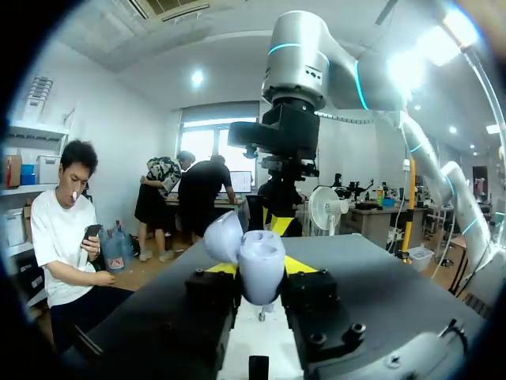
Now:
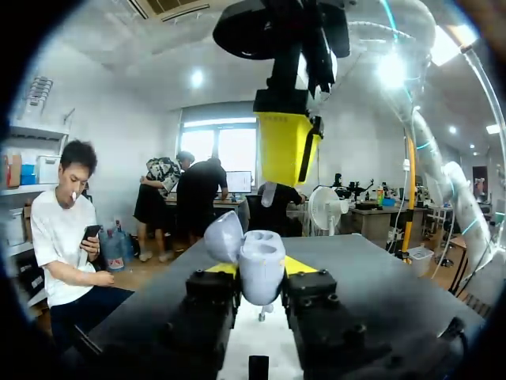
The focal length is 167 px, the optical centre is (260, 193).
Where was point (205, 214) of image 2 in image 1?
[207, 213]
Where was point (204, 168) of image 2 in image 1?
[205, 167]
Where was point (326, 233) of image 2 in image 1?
[326, 233]
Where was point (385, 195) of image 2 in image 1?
[385, 195]
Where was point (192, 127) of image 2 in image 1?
[192, 126]
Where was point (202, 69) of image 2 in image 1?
[203, 69]
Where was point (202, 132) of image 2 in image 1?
[202, 132]
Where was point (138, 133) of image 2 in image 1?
[138, 133]
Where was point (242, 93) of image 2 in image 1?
[241, 93]
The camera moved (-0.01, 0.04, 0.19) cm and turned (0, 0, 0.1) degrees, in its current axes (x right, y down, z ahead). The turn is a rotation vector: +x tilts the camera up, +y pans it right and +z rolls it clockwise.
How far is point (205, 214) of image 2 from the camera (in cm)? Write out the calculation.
In image 1: (207, 213)
Lens distortion: small
Without the rotation = (207, 213) rotated by (0, 0, -0.1) degrees = (207, 213)
Shift in x = 207 − 205 = 2 px, too small to triangulate
Depth ≈ 160.4 cm
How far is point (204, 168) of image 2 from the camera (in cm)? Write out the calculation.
In image 1: (205, 167)
Lens distortion: small
Without the rotation = (205, 167) rotated by (0, 0, -0.1) degrees = (205, 167)
Shift in x = 205 − 204 = 1 px, too small to triangulate
Depth ≈ 158.7 cm
